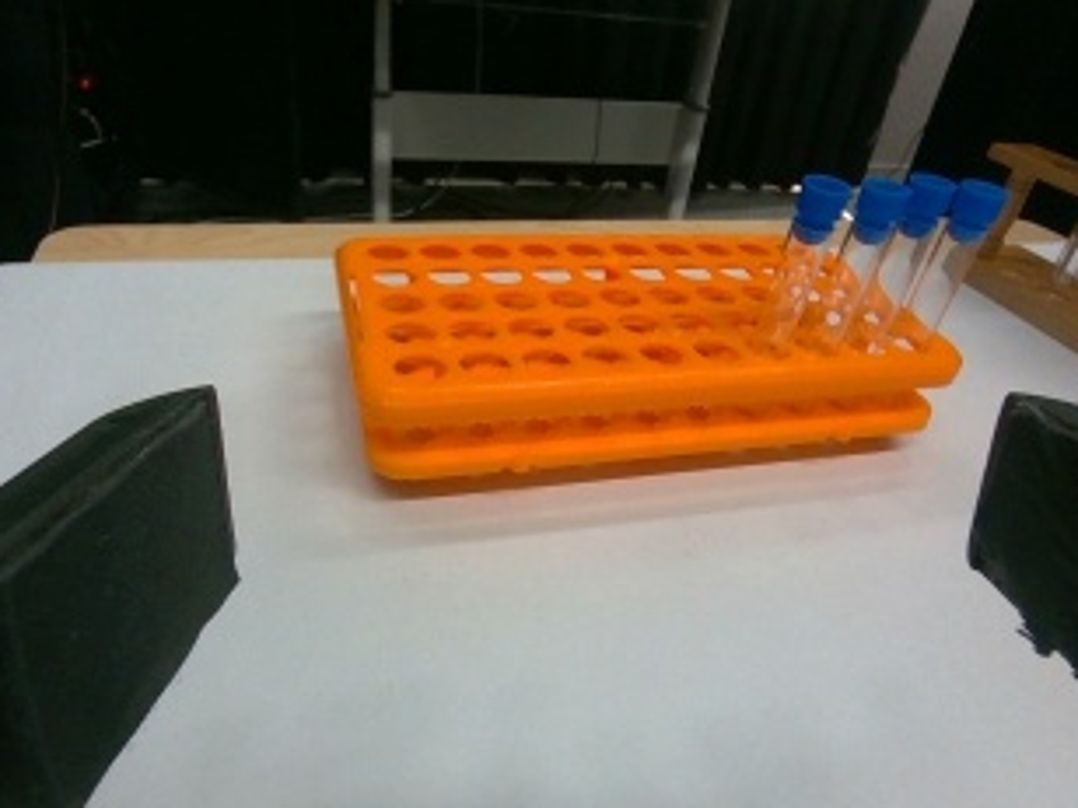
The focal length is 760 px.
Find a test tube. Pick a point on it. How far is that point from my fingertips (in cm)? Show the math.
Where the fingertips would meet: pixel (593, 440), depth ≈ 11.4 cm
Test tube: pixel (978, 201), depth ≈ 27.2 cm
Ahead = object depth − fingertip depth = 27.2 − 11.4 = 15.8 cm
Right of the fingertips ≈ 15.2 cm
Down from the fingertips ≈ -7.6 cm
Total distance = √(ahead² + right² + down²) = √(15.8² + 15.2² + (-7.6)²) = 23.2 cm
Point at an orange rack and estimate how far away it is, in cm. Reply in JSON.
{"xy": [558, 351], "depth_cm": 27.8}
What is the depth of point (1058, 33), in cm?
120.8
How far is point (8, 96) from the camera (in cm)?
116.3
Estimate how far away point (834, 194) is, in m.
0.25
